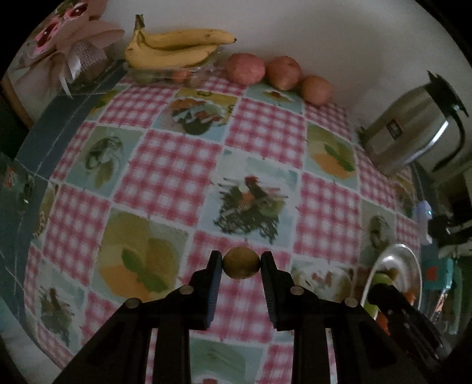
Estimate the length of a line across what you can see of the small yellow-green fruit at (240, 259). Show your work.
Actual span ≈ 2.3 cm
Edge pixels: (239, 246), (243, 279)
Apparent span = √((243 − 239)² + (279 − 246)²) = 33 px
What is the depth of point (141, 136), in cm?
23.4
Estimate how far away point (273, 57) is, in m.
0.285
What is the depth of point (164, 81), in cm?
27.3
